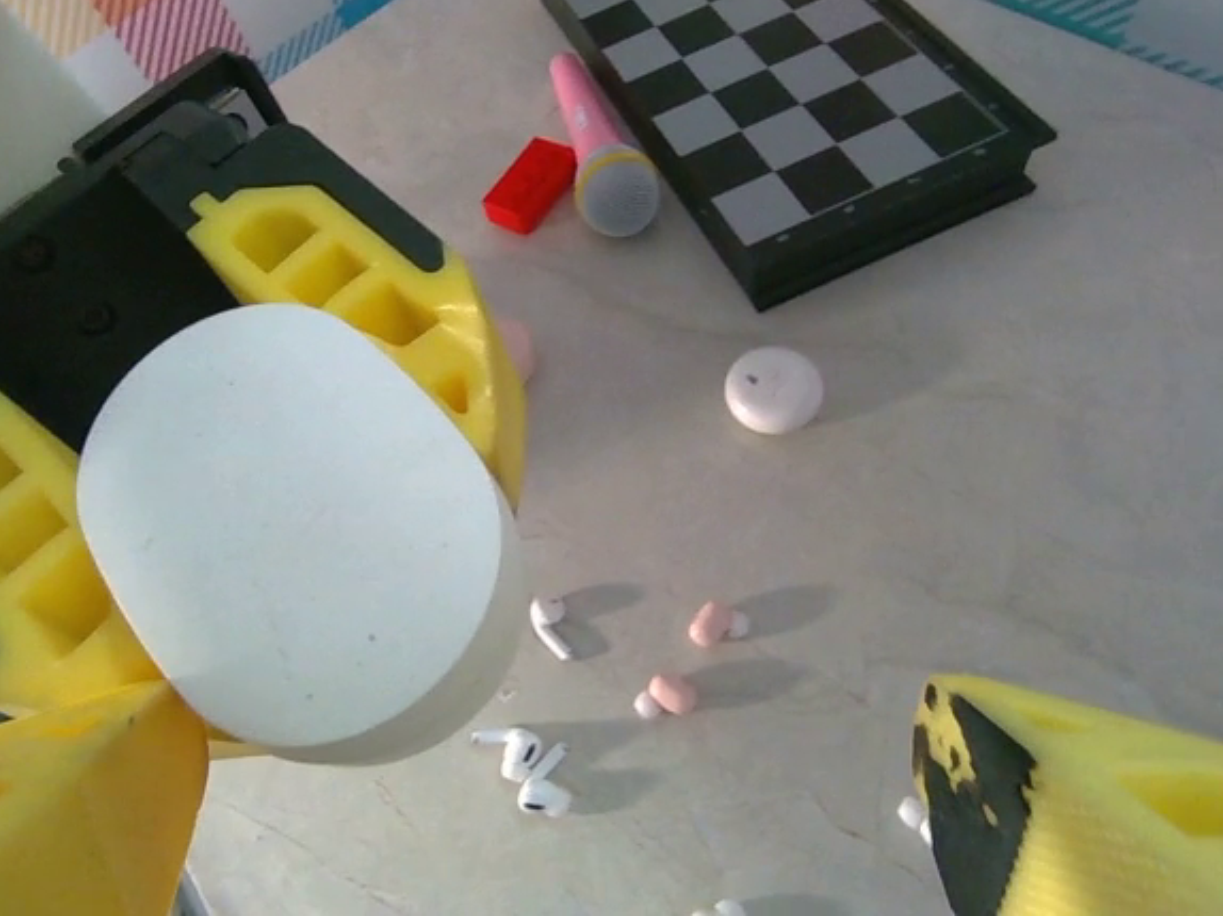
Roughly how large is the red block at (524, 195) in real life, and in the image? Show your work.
Real size ~ 6.8 cm
Edge pixels: (500, 225), (565, 146)
Size in the image = sqrt((565 - 500)**2 + (225 - 146)**2) = 102 px
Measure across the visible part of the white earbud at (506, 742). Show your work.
Real size ~ 2.6 cm
Edge pixels: (492, 728), (531, 767)
Size in the image = sqrt((531 - 492)**2 + (767 - 728)**2) = 55 px
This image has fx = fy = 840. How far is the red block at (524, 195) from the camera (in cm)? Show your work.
Depth = focal length * real size / size in the image = 840 * 6.8 / 102 = 56.0 cm
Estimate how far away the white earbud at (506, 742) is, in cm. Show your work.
Depth = focal length * real size / size in the image = 840 * 2.6 / 55 = 39.7 cm
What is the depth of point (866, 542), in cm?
40.1
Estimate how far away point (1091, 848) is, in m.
0.064
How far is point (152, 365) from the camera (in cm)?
10.1
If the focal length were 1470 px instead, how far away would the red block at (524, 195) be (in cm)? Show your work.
Depth = focal length * real size / size in the image = 1470 * 6.8 / 102 = 98.0 cm
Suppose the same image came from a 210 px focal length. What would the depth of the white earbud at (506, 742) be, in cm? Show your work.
Depth = focal length * real size / size in the image = 210 * 2.6 / 55 = 9.9 cm
